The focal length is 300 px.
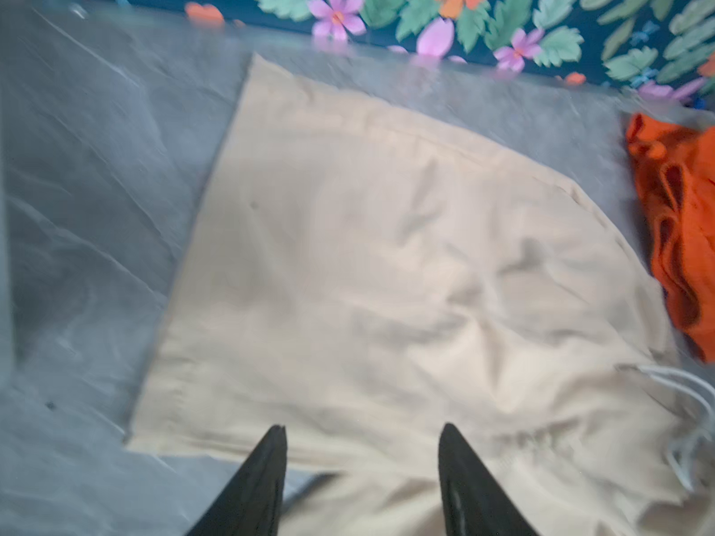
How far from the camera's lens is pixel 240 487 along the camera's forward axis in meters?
0.064

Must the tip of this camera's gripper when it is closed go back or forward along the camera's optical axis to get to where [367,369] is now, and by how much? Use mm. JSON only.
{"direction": "forward", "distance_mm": 146}

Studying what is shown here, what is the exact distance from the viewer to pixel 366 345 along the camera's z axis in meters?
0.244

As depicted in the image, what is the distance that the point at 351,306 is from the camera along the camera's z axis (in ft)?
0.819

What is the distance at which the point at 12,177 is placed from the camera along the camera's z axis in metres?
0.210

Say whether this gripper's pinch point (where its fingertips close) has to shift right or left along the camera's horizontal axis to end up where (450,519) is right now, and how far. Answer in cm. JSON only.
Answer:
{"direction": "right", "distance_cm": 2.4}

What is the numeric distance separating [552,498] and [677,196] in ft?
1.194

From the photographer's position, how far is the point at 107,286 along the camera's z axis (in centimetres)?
20.9

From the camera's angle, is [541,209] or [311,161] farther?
[541,209]

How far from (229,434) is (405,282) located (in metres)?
0.172

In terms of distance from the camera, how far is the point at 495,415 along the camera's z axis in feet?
0.846

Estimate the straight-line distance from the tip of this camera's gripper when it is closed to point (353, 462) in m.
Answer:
0.151

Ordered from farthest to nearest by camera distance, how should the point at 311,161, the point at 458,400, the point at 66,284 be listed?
1. the point at 311,161
2. the point at 458,400
3. the point at 66,284

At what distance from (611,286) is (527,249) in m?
0.119

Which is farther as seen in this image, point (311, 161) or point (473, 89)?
point (473, 89)

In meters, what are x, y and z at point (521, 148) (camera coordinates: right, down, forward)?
(0.199, -0.136, 0.357)

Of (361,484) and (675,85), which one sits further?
(675,85)

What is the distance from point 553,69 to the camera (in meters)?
0.429

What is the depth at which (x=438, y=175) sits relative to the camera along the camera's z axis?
311mm

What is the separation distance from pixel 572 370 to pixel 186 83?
1.439 feet

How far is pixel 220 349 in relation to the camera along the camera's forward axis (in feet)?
0.711

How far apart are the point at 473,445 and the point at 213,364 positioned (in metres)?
0.215

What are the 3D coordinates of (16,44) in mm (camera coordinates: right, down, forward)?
(-258, -160, 235)

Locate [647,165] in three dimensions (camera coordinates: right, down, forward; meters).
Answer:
(0.387, -0.127, 0.388)

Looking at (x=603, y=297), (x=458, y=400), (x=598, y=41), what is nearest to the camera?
(x=458, y=400)

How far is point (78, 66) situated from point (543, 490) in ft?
1.652

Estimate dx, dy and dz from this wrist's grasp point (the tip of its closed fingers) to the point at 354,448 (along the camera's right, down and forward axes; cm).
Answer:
(-0.4, 7.4, 12.9)
